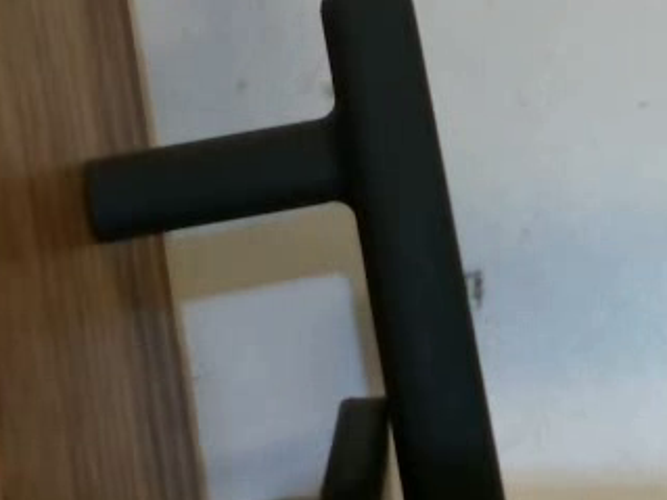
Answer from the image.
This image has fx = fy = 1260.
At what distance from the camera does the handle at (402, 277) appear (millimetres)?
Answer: 181 millimetres.
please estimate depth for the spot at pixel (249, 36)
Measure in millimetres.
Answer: 269 millimetres.
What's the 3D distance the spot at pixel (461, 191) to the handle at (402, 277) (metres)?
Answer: 0.080 metres.
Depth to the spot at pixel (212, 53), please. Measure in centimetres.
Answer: 27.0 centimetres.
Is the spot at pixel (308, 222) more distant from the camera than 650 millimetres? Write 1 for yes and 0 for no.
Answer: 0
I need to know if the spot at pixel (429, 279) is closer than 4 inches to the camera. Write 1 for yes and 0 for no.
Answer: 0
